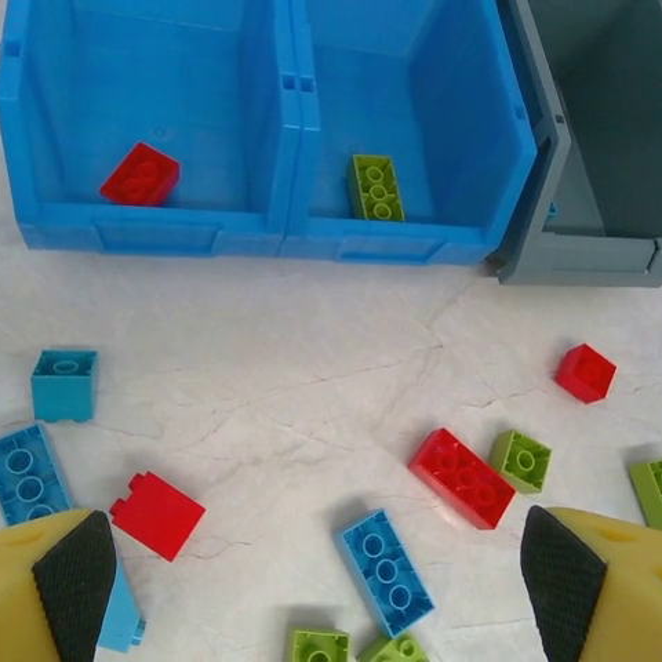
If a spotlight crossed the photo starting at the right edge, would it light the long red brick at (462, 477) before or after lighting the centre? Before
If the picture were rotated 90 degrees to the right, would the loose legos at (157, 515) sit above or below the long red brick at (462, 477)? Above
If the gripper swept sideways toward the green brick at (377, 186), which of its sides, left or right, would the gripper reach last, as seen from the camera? Right
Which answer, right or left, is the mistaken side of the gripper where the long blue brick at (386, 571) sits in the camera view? Left
